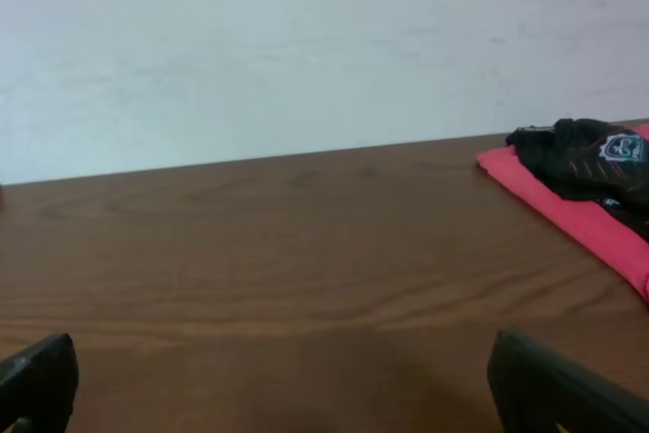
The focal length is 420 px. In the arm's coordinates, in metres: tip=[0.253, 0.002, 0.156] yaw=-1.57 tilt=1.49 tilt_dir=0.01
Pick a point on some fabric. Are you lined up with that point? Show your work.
Fabric: pixel (583, 219)
Spot straight below the gripper: below the picture
Error right in the picture ~ 0.254 m
Error up in the picture ~ 0.259 m
Picture right, in the arm's axes = (cos(yaw), sin(yaw)) = (cos(-1.57), sin(-1.57)) = (0.001, -1.000)
Picture up, in the arm's axes = (-sin(yaw), cos(yaw)) = (1.000, 0.001)
Move = error right * picture right + error up * picture up = 0.254 * (0.001, -1.000) + 0.259 * (1.000, 0.001) = (0.259, -0.254) m
New position = tip + move = (0.253, 0.002) + (0.259, -0.254) = (0.512, -0.252) m
Length of the move = sqrt(0.259**2 + (-0.254)**2) = 0.363 m
Lined up (within 0.02 m)? 0.363 >= 0.02, so no
